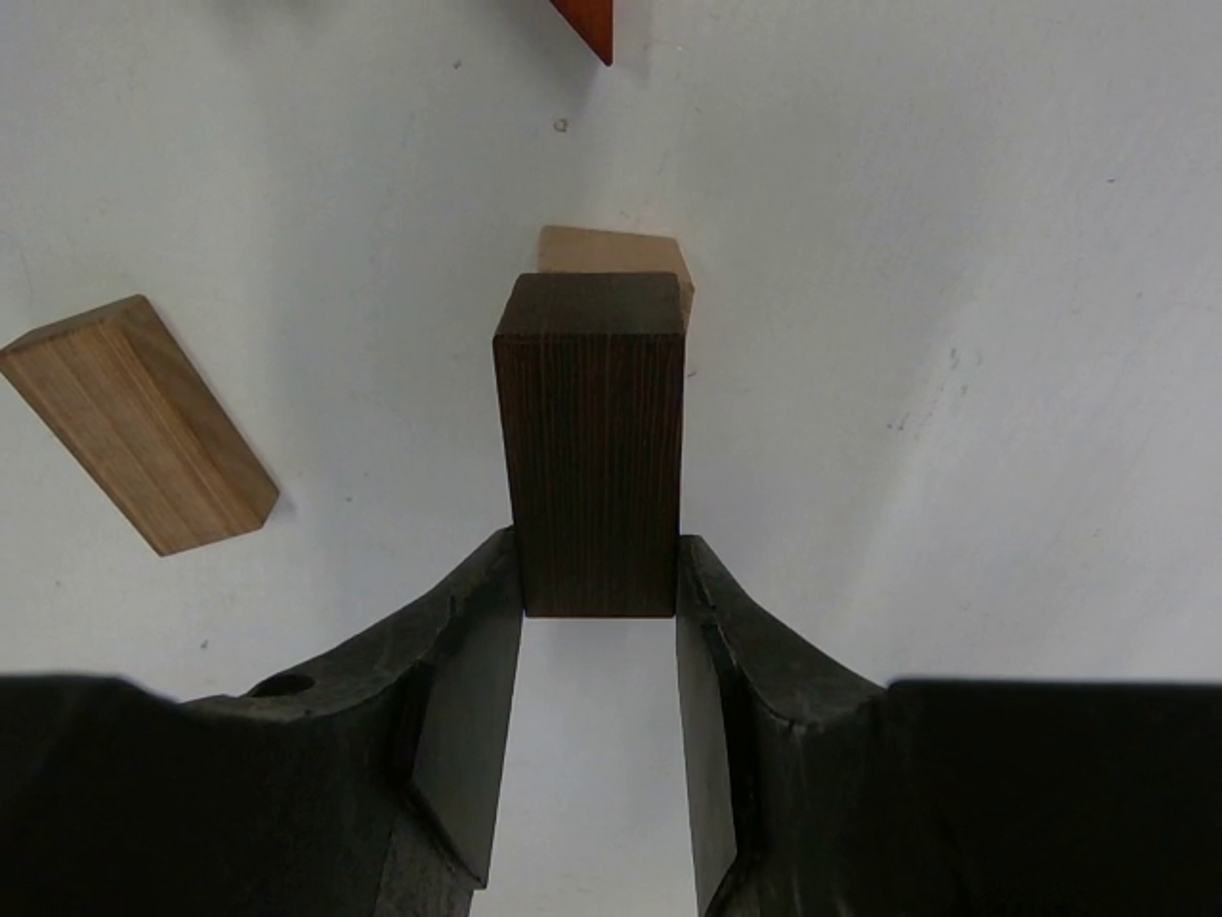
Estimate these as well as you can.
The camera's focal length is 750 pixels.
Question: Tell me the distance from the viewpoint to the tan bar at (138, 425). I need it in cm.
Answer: 16.7 centimeters from the camera.

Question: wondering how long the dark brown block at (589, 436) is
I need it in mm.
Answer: Looks like 66 millimeters.

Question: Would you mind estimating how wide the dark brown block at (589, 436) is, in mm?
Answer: roughly 30 millimeters

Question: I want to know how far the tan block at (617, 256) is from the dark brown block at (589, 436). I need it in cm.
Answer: About 5.1 centimeters apart.

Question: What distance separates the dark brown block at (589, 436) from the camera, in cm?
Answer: That's 12.7 centimeters.

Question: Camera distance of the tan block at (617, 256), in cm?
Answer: The tan block at (617, 256) sits about 15.9 centimeters away.

